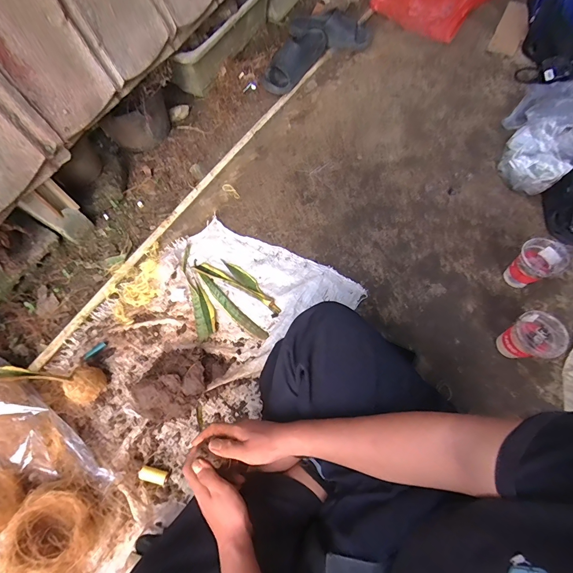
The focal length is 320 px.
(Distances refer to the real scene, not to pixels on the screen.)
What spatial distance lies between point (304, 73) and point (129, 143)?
629 mm

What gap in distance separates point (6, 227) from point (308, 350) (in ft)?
2.460

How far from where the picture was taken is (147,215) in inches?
36.69

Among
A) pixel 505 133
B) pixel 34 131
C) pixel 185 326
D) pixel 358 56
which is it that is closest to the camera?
pixel 34 131

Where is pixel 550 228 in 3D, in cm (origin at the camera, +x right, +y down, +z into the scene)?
(71.3, -15.7, 87.1)

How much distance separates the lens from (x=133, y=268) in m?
0.845

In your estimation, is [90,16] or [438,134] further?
[438,134]

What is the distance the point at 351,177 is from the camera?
94.4 cm

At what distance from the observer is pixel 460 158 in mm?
967

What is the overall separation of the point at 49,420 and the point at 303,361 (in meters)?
0.567

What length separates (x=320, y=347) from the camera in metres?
0.499

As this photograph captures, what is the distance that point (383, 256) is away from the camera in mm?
848

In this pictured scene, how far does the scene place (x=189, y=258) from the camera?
0.863 meters

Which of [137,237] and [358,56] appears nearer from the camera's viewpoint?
[137,237]

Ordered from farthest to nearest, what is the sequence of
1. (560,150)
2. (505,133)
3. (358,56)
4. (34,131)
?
(358,56)
(505,133)
(560,150)
(34,131)

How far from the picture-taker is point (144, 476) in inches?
24.94

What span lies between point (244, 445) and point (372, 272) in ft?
1.729

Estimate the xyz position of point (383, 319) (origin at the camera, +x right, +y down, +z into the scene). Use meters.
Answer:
(0.232, 0.080, 0.771)

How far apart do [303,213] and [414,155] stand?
14.79 inches

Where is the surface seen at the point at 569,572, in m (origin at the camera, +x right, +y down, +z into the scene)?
(0.185, 0.187, 0.210)

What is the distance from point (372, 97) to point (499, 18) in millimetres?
509

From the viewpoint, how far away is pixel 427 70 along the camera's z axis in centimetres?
111.7

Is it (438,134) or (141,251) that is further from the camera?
(438,134)
